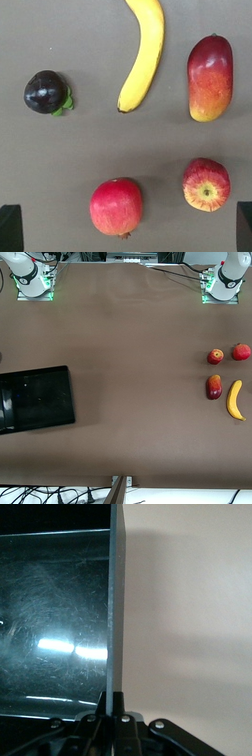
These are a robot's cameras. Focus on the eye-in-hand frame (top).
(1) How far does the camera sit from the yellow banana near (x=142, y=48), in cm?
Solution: The depth is 50.8 cm.
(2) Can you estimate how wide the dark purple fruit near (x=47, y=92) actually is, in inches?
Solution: Looks like 2.3 in.
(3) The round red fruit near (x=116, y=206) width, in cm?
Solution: I'd put it at 7.6 cm.
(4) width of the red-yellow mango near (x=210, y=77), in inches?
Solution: Probably around 2.4 in.
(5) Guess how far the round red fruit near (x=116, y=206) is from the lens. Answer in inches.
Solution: Somewhere near 19.8 in.
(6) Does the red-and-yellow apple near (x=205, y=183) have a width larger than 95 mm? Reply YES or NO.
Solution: NO
